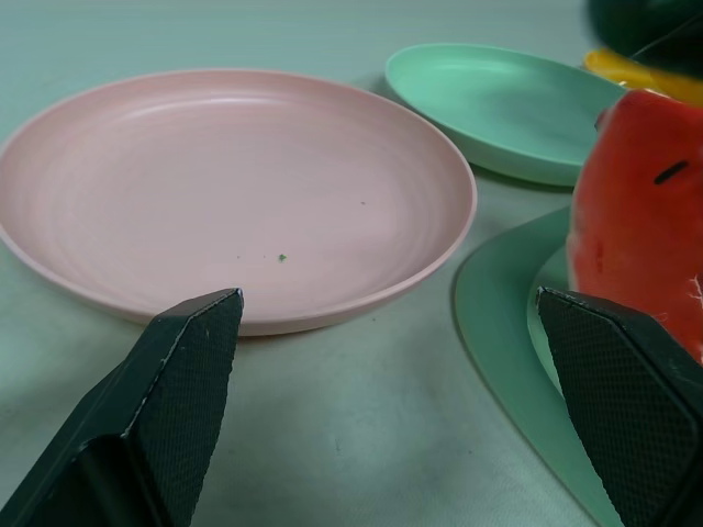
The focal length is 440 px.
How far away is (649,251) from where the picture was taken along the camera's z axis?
0.122 metres

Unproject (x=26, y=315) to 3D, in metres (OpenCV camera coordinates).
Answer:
(-0.114, 0.018, 0.149)

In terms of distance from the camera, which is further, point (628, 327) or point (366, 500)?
point (366, 500)

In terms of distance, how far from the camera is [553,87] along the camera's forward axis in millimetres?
352

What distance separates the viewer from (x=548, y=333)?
0.099 m

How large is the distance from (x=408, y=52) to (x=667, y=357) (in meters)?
0.317

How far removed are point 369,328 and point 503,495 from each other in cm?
6.8

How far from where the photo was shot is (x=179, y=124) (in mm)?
245

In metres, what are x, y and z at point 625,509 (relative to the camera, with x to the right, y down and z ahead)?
(0.045, 0.041, 0.071)

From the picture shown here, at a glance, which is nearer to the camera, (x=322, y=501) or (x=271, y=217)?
(x=322, y=501)

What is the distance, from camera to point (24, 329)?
14.5 centimetres

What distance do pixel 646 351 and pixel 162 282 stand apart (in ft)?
0.489

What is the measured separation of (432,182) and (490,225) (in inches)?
1.43

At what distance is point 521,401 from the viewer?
0.139 metres

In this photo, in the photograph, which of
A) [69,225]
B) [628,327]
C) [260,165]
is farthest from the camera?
[260,165]

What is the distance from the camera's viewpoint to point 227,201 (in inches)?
8.01

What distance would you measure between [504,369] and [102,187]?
0.189 m

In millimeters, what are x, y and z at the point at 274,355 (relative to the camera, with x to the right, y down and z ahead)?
(-26, 31, 148)

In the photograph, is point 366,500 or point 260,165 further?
point 260,165

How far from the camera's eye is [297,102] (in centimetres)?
26.8

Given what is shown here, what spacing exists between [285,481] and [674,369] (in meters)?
0.096

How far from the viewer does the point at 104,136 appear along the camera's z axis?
224 millimetres

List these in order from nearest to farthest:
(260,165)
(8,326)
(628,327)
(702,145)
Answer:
(628,327)
(702,145)
(8,326)
(260,165)
